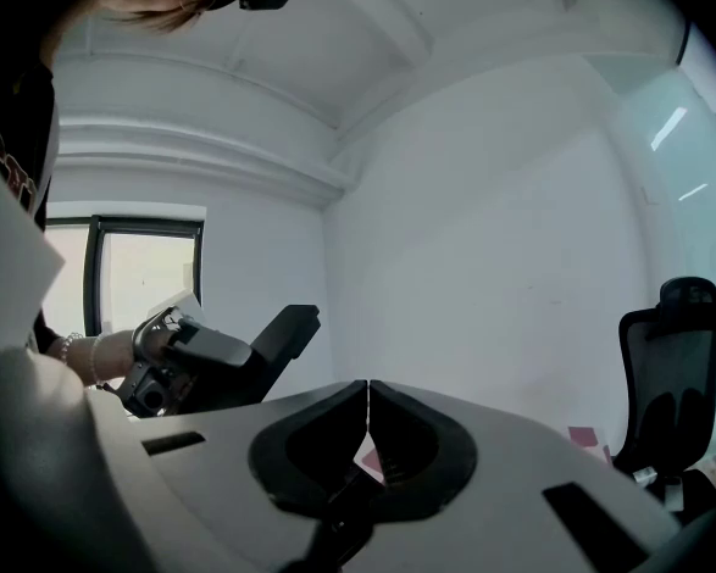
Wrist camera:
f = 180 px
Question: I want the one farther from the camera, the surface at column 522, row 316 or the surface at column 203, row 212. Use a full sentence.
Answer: When the surface at column 522, row 316 and the surface at column 203, row 212 are compared by camera distance, the farther is the surface at column 203, row 212.

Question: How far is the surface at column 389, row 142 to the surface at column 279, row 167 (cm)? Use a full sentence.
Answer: distance from the surface at column 389, row 142 to the surface at column 279, row 167 is roughly 87 cm

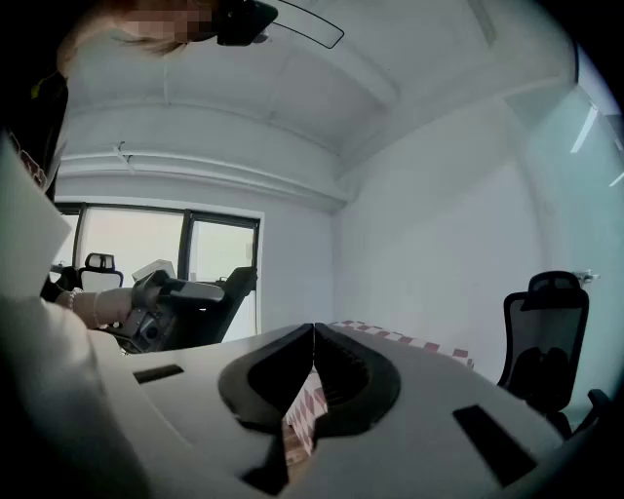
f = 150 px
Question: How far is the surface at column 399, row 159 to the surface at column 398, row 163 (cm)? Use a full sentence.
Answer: distance from the surface at column 399, row 159 to the surface at column 398, row 163 is roughly 5 cm

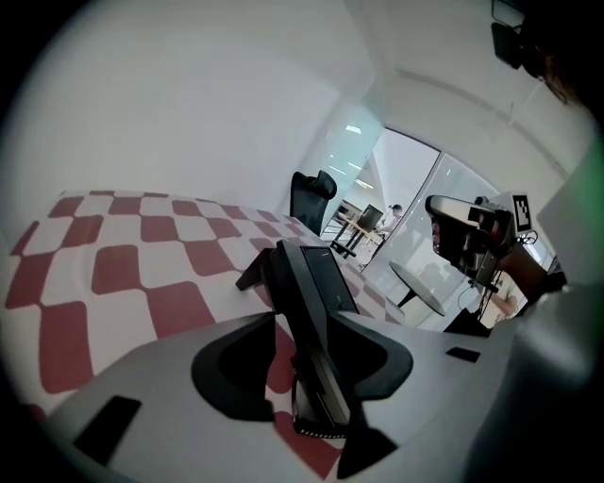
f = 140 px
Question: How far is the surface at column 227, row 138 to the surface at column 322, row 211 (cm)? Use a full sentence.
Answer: distance from the surface at column 227, row 138 to the surface at column 322, row 211 is roughly 90 cm

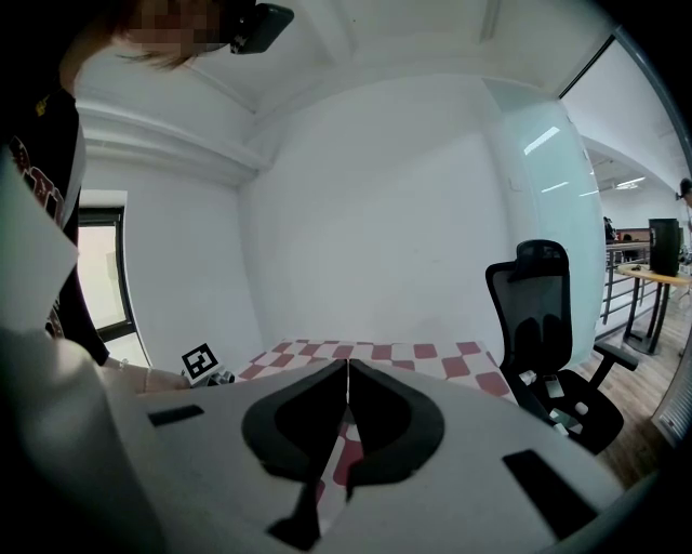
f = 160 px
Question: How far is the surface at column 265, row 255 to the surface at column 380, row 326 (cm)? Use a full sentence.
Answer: distance from the surface at column 265, row 255 to the surface at column 380, row 326 is roughly 116 cm

